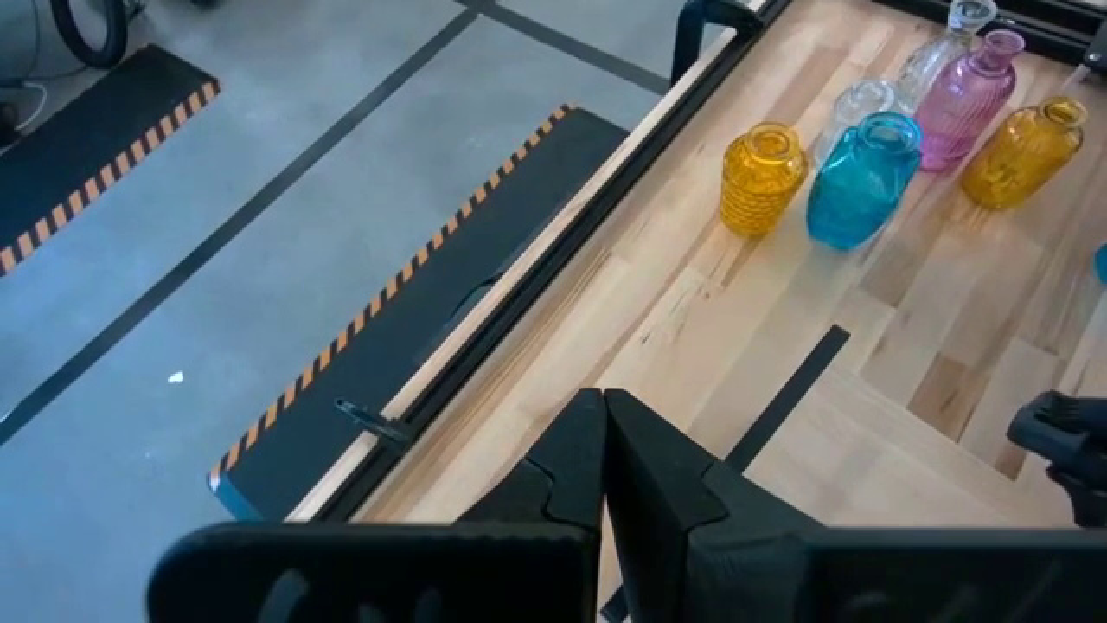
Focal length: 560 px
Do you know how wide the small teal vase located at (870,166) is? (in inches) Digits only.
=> 2.6
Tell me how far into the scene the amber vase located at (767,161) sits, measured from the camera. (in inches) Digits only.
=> 18.6
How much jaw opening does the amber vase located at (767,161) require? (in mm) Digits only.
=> 68
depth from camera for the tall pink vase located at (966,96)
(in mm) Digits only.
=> 496
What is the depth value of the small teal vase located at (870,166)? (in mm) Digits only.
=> 444
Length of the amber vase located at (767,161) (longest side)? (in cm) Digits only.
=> 10.2
